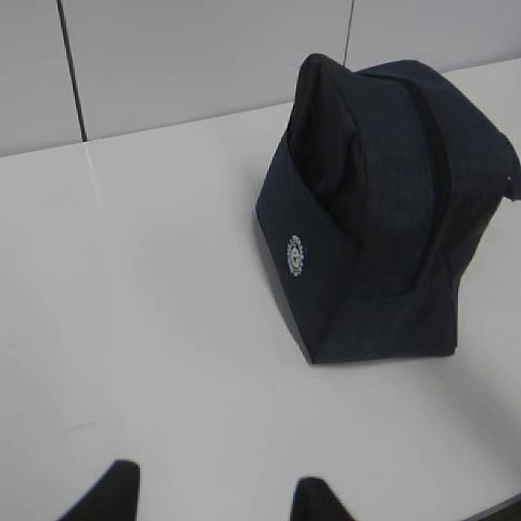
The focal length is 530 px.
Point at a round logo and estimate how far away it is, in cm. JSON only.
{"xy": [294, 255], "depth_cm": 39.9}
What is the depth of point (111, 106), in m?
0.582
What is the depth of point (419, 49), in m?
0.697
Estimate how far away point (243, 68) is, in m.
0.611
